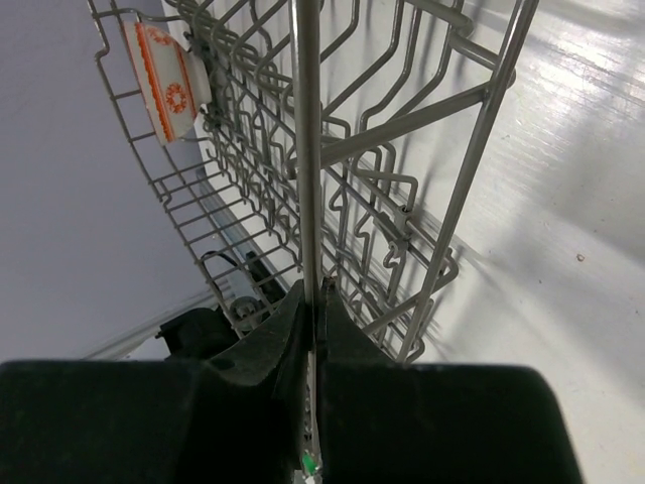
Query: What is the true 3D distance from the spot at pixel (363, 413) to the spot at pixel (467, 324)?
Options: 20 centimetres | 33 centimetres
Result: 20 centimetres
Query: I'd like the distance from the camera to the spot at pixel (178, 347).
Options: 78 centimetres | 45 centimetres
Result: 45 centimetres
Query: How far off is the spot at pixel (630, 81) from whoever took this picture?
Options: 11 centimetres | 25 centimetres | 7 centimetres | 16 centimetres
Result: 11 centimetres
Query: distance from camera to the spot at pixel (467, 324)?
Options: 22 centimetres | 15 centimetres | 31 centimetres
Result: 22 centimetres
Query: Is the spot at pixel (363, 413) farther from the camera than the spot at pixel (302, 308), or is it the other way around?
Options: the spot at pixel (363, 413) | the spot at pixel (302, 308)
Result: the spot at pixel (302, 308)
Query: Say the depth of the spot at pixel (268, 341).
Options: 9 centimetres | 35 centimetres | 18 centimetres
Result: 9 centimetres
